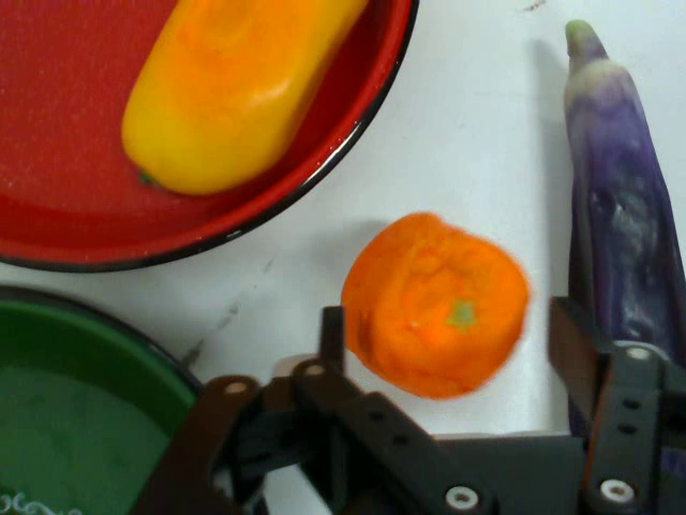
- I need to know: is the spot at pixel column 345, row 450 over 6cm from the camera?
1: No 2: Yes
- 2
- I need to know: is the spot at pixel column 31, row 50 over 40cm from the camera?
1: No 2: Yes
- 1
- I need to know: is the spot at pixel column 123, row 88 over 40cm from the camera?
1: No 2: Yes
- 1
